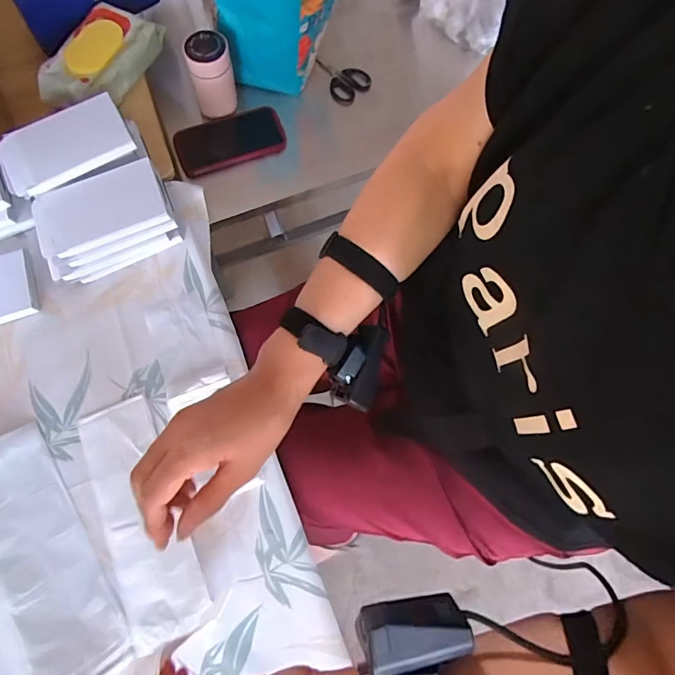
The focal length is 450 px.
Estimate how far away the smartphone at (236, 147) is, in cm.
72.2
